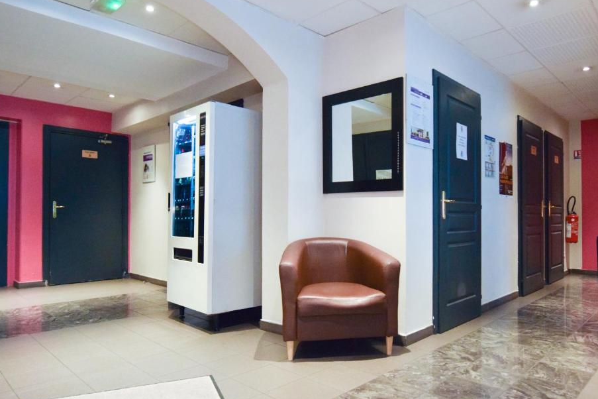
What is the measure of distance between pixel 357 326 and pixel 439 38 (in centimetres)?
272

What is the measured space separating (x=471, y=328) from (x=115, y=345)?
3.08m

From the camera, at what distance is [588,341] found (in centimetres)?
322

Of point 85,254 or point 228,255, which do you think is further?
point 85,254

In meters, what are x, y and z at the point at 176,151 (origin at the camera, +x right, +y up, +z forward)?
(-1.26, 0.49, 4.25)

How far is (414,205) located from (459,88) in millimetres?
1403

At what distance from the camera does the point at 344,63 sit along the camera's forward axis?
3.75 m

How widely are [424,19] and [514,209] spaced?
288cm

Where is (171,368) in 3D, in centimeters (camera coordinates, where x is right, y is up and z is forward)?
(-86, -115, 276)

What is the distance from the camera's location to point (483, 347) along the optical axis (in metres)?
3.11

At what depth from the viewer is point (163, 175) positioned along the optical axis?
6.30 metres

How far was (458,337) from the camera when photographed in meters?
3.41

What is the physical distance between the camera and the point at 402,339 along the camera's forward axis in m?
3.18

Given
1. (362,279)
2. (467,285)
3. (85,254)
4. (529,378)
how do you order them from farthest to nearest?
(85,254) > (467,285) > (362,279) > (529,378)

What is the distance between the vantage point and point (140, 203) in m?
6.87

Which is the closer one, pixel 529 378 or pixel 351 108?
pixel 529 378

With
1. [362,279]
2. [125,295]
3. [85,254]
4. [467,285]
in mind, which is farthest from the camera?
[85,254]

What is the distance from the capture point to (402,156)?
3.29m

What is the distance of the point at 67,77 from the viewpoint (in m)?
4.86

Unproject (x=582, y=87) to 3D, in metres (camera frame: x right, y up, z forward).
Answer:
(3.82, 1.51, 5.38)

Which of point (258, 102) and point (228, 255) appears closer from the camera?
point (228, 255)

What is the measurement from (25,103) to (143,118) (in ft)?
5.69

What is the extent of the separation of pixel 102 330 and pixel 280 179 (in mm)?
2117
